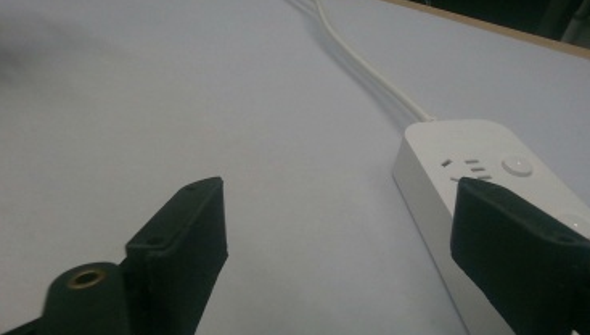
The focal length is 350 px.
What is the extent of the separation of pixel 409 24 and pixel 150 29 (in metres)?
0.30

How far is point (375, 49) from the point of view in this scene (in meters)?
0.36

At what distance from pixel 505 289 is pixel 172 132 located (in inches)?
8.66

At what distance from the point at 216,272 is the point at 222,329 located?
0.07 m

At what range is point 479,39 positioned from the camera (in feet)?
1.28

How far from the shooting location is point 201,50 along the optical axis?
1.153ft

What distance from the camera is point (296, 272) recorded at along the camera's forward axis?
0.16m

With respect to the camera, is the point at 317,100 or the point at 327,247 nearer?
the point at 327,247

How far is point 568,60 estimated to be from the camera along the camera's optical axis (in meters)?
0.35

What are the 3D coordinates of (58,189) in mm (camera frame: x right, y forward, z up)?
(-135, 201, -12)

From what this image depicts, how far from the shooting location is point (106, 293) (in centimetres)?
5.7

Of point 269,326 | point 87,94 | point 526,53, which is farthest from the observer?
point 526,53

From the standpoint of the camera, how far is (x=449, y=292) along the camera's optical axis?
6.20 inches

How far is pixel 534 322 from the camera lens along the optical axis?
69 mm

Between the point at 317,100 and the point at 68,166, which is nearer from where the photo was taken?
the point at 68,166

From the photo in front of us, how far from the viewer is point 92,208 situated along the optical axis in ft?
0.62

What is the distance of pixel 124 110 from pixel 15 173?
82 mm

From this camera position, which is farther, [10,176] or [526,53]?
[526,53]

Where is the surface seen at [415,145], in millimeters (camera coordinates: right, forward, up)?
(65, 189, 12)

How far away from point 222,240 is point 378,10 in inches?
17.52

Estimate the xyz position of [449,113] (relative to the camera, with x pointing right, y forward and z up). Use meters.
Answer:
(0.121, 0.272, 0.042)

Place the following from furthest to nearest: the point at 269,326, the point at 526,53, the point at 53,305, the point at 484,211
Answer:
the point at 526,53, the point at 269,326, the point at 484,211, the point at 53,305

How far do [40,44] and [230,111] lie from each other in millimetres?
235
